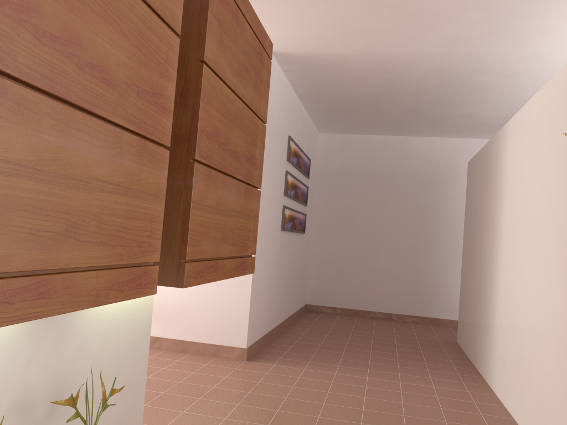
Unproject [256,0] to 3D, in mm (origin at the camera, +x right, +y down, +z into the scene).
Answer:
(-176, -1363, 3152)

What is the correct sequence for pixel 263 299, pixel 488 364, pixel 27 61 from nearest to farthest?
pixel 27 61, pixel 488 364, pixel 263 299

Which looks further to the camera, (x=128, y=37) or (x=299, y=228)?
(x=299, y=228)

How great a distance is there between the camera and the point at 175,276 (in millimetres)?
1642

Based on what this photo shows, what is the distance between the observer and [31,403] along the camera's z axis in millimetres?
1490

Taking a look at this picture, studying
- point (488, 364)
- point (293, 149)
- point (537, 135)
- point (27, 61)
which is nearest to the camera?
point (27, 61)

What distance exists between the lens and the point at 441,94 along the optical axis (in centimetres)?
476

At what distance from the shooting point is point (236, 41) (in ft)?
6.51

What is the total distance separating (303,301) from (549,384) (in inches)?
169

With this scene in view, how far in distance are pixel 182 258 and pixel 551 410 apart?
1971 mm

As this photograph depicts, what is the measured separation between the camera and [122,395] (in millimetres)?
2019

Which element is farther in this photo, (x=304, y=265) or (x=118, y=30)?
(x=304, y=265)

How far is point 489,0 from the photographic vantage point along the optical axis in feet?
9.60

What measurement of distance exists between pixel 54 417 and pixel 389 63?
351cm

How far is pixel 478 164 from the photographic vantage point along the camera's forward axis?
4.82m

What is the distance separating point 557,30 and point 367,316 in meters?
4.31

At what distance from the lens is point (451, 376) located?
3.92m

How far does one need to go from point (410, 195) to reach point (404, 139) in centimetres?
76

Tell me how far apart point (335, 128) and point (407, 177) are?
1.17 metres

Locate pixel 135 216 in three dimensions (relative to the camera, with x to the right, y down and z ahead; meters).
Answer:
(-0.39, 0.01, 1.29)

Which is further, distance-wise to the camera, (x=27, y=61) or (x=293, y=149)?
(x=293, y=149)

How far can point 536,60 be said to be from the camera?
3749 millimetres

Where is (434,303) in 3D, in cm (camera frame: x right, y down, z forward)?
(199, 120, 646)
